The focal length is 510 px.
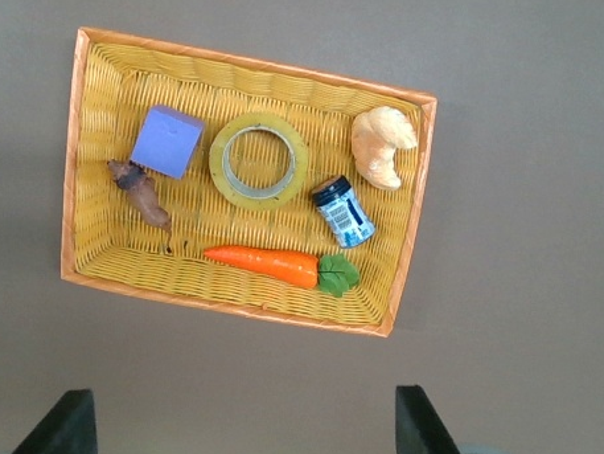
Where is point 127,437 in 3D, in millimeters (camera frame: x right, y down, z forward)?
(-238, 286, 694)

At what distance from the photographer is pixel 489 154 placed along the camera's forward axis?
63.9 centimetres

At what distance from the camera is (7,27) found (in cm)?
57.4

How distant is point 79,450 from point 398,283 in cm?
50.1

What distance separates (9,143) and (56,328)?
243 mm

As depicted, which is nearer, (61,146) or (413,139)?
(413,139)

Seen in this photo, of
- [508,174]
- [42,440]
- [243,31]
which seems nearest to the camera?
[42,440]

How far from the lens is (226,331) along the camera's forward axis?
670mm

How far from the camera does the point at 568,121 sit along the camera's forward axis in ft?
2.085

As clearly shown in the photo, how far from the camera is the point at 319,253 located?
65.0cm

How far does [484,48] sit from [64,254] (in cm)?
54.8

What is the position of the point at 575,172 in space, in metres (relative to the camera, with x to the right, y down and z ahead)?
(0.343, -0.068, 0.650)

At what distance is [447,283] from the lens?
67.3 centimetres

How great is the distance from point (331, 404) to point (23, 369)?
0.413 meters

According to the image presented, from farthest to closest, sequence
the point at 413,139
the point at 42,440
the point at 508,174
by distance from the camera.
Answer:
the point at 508,174 > the point at 413,139 > the point at 42,440

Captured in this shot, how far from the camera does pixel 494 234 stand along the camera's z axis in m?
0.662

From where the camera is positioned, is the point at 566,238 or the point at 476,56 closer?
the point at 476,56

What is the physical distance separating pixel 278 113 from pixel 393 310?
272mm

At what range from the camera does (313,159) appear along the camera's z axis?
0.625m

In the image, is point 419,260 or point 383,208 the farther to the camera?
point 419,260

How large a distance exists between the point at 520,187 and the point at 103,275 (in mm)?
520

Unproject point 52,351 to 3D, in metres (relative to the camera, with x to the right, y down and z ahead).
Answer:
(-0.329, 0.163, 0.662)

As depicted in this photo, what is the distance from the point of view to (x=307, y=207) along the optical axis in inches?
25.12
